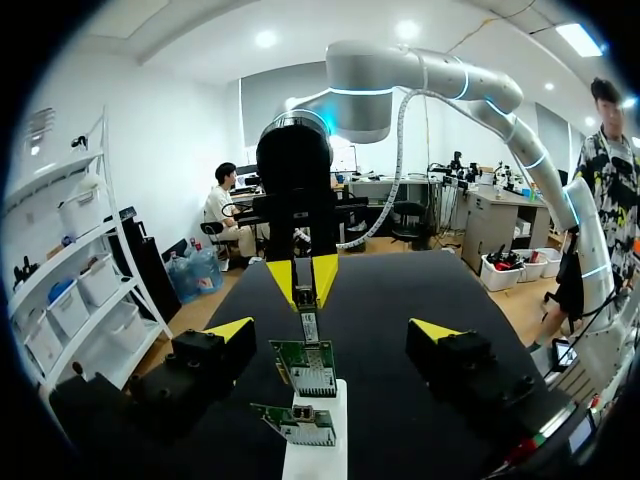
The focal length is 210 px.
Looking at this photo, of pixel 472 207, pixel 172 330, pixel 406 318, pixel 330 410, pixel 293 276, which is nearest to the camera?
pixel 293 276

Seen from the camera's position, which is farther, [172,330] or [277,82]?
[277,82]

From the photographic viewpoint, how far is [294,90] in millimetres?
2379

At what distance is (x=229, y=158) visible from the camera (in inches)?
112.87

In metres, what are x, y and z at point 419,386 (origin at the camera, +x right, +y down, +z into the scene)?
(0.140, 0.222, 0.253)

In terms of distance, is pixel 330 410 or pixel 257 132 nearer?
pixel 330 410

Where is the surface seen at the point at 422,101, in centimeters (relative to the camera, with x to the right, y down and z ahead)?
(130.4, -201.5, 225.0)

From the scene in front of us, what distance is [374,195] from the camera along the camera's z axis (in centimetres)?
272.5

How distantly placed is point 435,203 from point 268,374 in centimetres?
273.4

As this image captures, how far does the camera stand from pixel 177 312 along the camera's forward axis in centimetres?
149.9

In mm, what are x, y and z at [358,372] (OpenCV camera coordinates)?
(47, 211, 299)

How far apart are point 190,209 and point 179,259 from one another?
2.829 feet

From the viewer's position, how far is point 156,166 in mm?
1532

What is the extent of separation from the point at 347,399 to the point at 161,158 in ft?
8.349

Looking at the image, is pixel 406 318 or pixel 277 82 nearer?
pixel 406 318

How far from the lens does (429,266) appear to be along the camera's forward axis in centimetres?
56.4

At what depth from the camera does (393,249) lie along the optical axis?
230.1 centimetres

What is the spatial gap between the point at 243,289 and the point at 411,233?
171.0cm

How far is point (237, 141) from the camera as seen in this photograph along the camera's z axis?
2752 mm

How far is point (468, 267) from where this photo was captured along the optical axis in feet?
5.947

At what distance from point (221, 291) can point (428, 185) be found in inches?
101.78

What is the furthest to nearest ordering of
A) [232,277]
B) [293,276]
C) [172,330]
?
1. [232,277]
2. [172,330]
3. [293,276]

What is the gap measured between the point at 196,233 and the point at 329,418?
275.5cm
